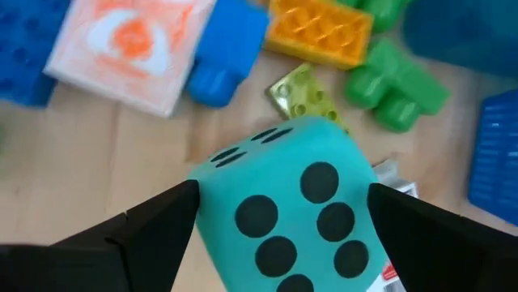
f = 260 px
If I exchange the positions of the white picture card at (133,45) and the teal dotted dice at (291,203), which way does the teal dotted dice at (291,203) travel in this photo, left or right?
left
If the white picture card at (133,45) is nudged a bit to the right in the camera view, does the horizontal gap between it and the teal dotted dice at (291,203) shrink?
yes
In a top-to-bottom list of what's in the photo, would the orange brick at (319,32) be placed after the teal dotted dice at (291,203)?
no
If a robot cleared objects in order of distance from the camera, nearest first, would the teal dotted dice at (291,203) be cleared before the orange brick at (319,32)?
yes
